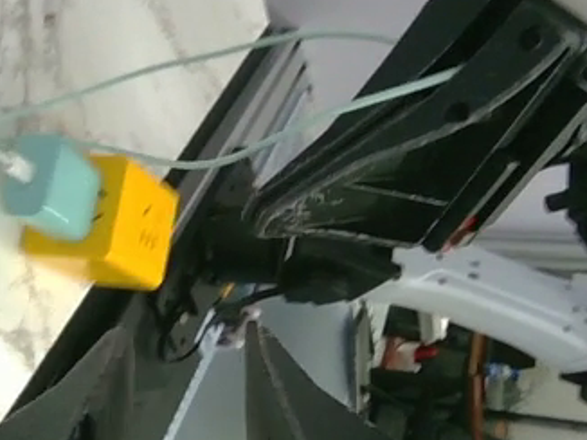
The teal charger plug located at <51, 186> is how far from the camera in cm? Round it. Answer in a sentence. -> The camera sees the teal charger plug located at <51, 186> at a depth of 34 centimeters.
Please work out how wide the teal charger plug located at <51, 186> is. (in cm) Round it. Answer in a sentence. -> The width across the teal charger plug located at <51, 186> works out to 5 centimeters.
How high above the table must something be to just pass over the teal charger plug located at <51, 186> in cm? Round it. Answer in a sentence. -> The top of the teal charger plug located at <51, 186> is 5 centimeters above the table.
